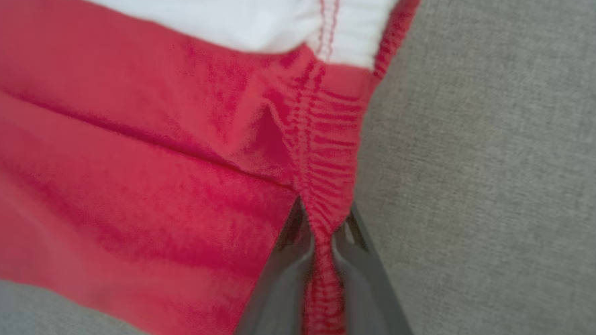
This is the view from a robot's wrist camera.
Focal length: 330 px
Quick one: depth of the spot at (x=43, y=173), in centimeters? 14.8 cm.
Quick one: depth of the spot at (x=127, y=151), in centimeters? 13.7 cm.
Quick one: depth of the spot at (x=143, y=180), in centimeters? 13.4 cm.
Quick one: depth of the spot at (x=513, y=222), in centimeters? 9.4 cm.
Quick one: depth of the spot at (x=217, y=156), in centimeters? 12.4 cm.
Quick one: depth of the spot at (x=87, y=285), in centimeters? 13.6 cm.
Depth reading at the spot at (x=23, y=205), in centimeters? 14.5 cm.
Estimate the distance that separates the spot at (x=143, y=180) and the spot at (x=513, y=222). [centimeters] 13.2 cm.
